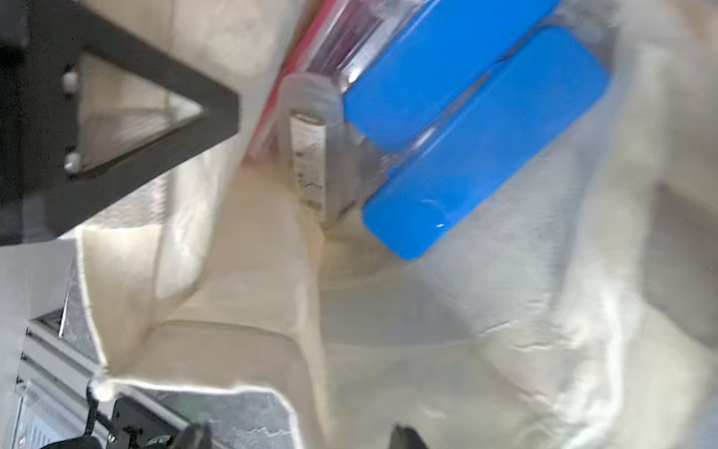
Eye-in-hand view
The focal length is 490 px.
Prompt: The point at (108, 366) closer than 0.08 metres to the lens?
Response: nope

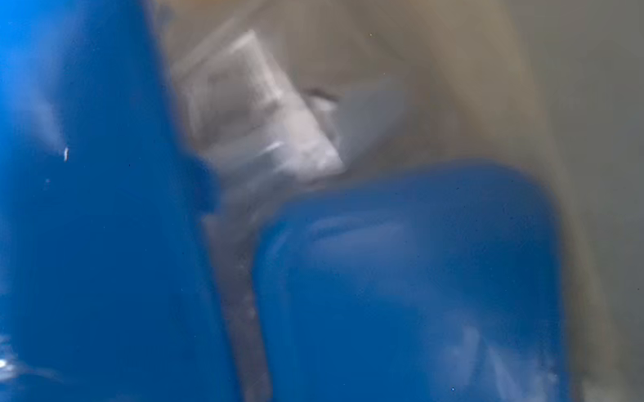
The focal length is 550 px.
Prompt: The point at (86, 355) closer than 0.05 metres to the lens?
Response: nope

